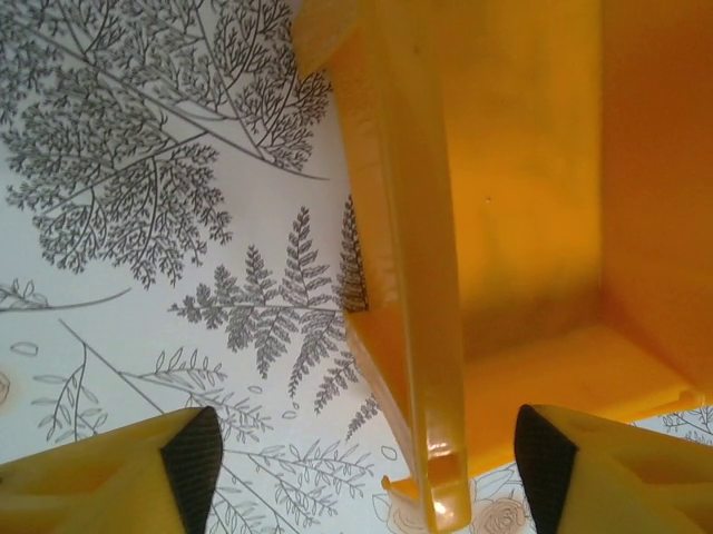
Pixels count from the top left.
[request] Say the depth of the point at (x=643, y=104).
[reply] 0.143 m.
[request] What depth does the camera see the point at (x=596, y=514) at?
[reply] 0.064 m.
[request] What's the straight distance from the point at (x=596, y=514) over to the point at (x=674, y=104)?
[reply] 0.128 m.
